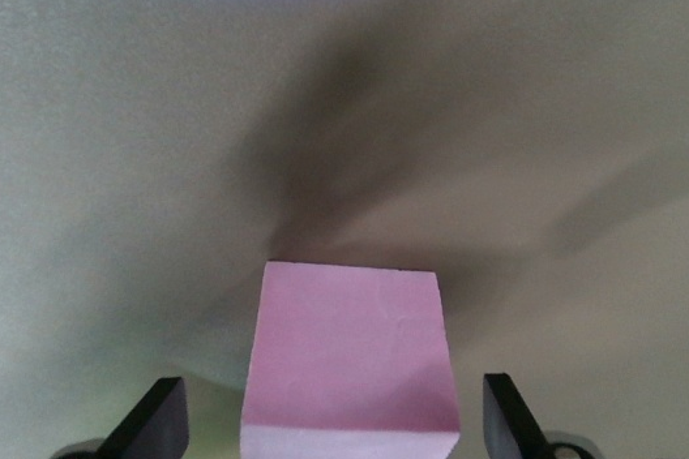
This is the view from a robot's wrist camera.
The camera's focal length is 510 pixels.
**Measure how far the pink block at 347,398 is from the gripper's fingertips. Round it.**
Roughly 2 centimetres.

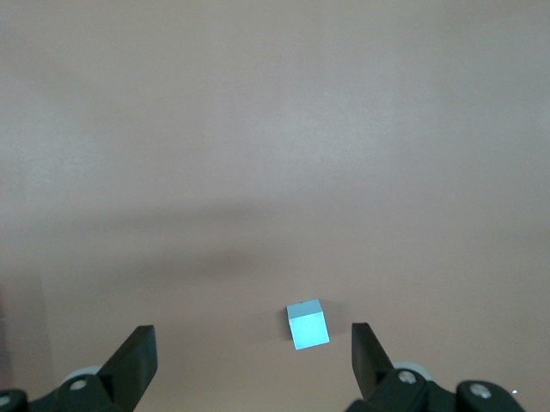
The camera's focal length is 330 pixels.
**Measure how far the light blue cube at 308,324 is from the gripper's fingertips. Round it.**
Roughly 45 centimetres.

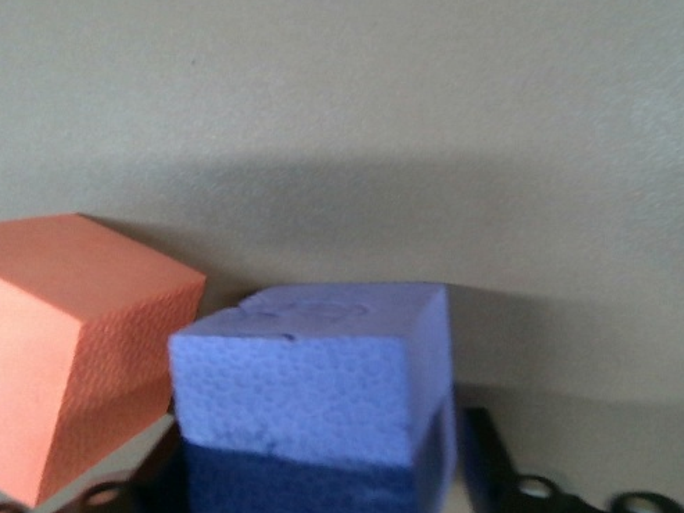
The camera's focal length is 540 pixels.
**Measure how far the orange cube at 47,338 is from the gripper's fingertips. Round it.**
Roughly 8 centimetres.

